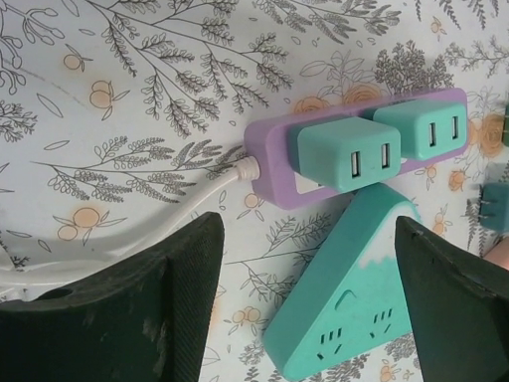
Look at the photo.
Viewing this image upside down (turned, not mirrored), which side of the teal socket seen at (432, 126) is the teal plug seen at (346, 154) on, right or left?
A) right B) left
A
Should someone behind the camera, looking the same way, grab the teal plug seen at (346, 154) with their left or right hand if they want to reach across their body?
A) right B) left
B
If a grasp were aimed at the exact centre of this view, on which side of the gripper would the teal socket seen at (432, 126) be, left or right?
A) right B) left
A
